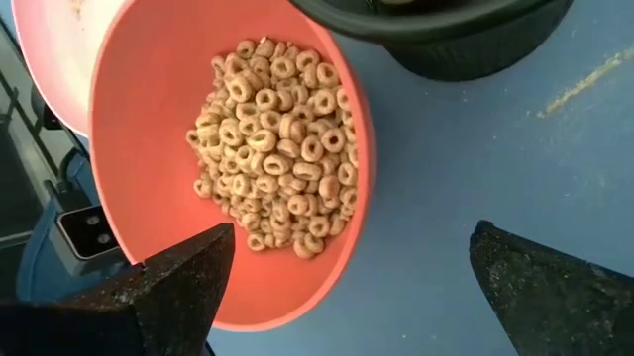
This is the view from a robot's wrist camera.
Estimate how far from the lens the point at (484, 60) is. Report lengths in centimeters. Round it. 12
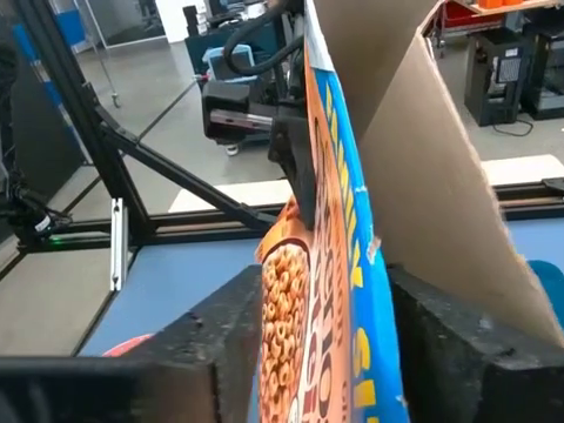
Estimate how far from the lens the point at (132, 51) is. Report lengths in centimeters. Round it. 531
